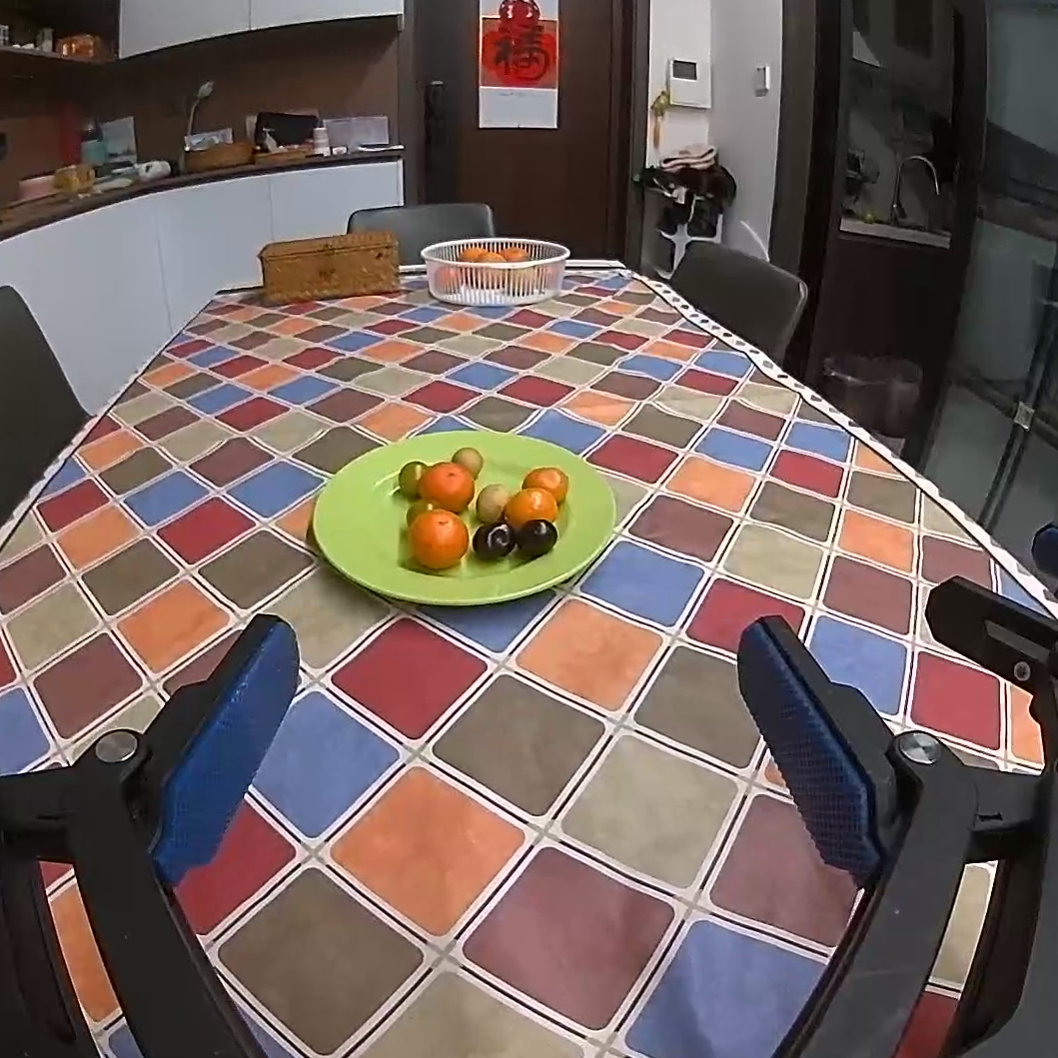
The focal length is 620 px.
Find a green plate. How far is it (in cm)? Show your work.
Position in the image: (366, 551)
Opposite edges: (310, 524), (615, 513)
Size in the image = √((615 − 310)² + (524 − 513)²) = 305 px
Real size ≈ 22.2 cm
Distance = focal length × real size / size in the image = 620 × 22.2 / 305 = 45.1 cm
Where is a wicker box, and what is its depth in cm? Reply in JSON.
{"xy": [328, 264], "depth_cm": 104.0}
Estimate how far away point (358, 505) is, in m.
0.463
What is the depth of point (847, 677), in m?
0.321
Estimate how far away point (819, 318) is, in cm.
207.5
